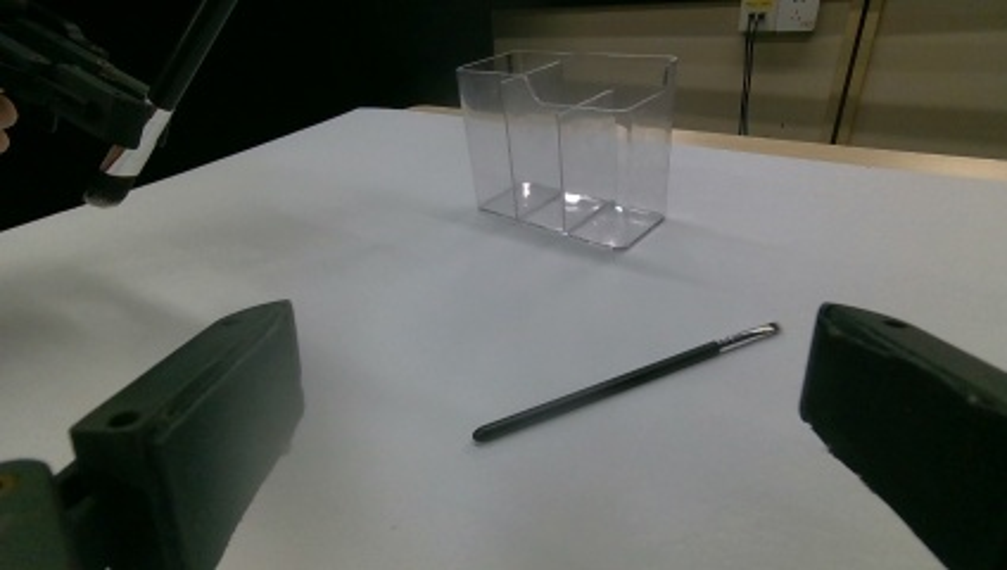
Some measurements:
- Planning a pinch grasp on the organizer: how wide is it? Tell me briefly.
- Maybe 0.13m.
